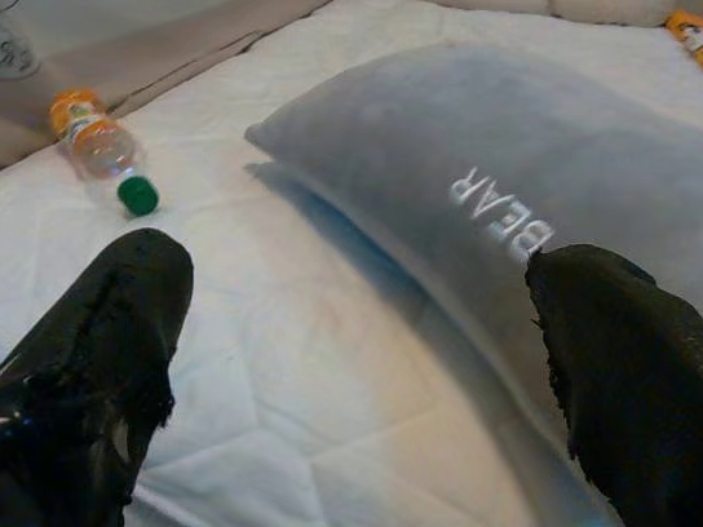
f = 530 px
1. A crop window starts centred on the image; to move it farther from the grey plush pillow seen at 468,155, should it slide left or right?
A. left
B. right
A. left
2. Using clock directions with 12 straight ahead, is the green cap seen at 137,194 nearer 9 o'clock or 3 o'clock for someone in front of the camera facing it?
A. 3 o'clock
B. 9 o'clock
A. 3 o'clock
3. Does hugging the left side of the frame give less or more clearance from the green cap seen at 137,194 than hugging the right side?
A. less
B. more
A. less
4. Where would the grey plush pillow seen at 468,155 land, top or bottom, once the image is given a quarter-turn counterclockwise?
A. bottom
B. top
B. top
